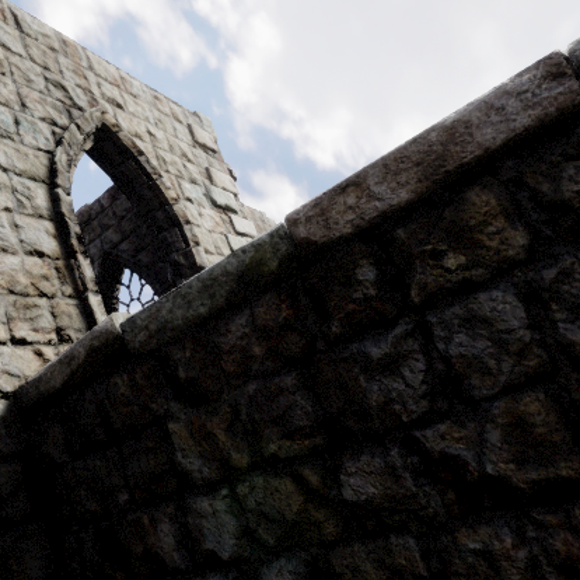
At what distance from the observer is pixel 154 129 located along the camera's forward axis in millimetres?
6650

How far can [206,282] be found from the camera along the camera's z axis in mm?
2369

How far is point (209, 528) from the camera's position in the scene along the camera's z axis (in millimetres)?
2336

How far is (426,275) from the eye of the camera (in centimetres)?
191

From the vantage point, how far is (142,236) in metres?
8.65

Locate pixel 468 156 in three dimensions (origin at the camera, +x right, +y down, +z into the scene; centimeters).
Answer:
(69, -52, 183)

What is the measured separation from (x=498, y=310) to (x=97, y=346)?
88.0 inches

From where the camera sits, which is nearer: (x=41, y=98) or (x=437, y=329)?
(x=437, y=329)

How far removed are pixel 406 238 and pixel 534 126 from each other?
1.94ft

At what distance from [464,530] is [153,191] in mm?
5391

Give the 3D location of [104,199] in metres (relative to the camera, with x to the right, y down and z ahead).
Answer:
(-3.84, -1.84, 9.16)

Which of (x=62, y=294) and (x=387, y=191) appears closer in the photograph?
(x=387, y=191)

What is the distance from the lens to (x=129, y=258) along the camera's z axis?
28.4ft

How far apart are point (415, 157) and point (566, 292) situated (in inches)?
30.4

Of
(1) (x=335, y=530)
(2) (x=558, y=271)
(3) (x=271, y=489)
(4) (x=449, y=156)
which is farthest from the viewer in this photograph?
(3) (x=271, y=489)

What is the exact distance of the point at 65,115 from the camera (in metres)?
5.06

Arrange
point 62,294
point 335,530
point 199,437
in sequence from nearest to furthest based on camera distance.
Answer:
point 335,530
point 199,437
point 62,294

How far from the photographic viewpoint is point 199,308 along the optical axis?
7.85 ft

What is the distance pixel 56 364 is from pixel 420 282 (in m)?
2.40

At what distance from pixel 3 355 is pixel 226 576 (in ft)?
7.46

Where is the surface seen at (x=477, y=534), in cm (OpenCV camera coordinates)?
(74, 97, 177)

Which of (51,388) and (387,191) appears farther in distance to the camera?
(51,388)

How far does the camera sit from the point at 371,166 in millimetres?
2000
